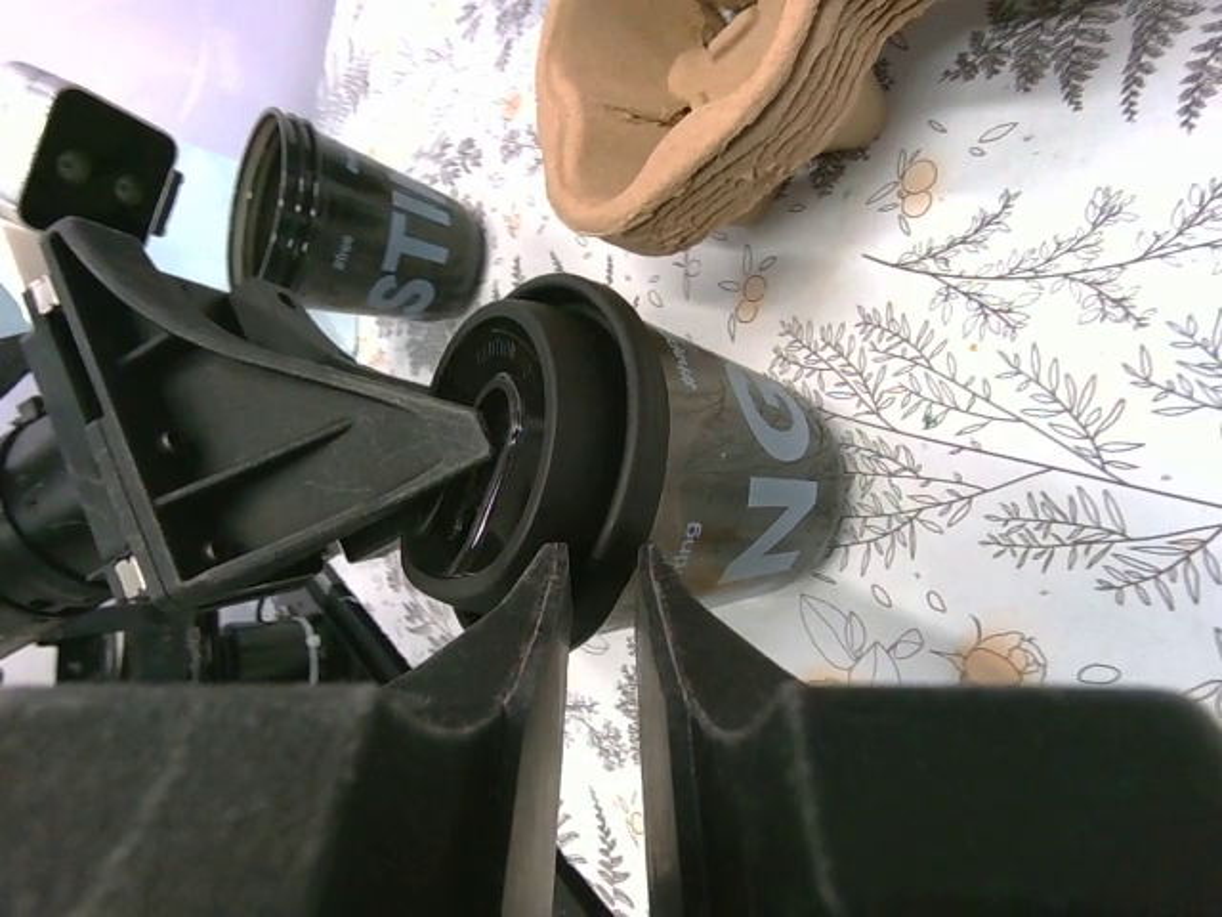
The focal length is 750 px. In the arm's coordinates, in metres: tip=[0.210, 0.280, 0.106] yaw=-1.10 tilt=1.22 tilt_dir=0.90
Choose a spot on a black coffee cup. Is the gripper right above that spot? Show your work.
Black coffee cup: at (329, 224)
Going straight down, the gripper lands at: (706, 565)
Gap right in the image ≈ -0.196 m
Gap up in the image ≈ 0.148 m
Image right, in the arm's axes = (cos(yaw), sin(yaw)) = (cos(-1.10), sin(-1.10)) = (0.454, -0.891)
Image up, in the arm's axes = (-sin(yaw), cos(yaw)) = (0.891, 0.454)
Move = gap right × image right + gap up × image up = -0.196 × (0.454, -0.891) + 0.148 × (0.891, 0.454) = (0.043, 0.242) m
Target = tip + move = (0.210, 0.280) + (0.043, 0.242) = (0.253, 0.522) m
Length of the move = √(0.043² + 0.242²) = 0.246 m
Lined up (within 0.02 m)? 0.246 ≥ 0.02, so no
